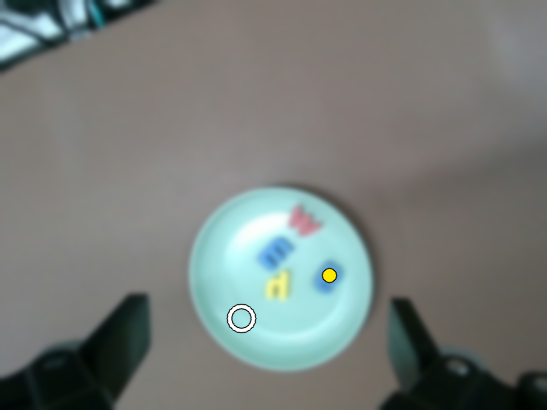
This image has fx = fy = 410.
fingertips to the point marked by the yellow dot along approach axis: 279 mm
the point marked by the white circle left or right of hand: Left
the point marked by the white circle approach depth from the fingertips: 290 mm
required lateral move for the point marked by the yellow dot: Right
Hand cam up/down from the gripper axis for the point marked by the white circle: Down
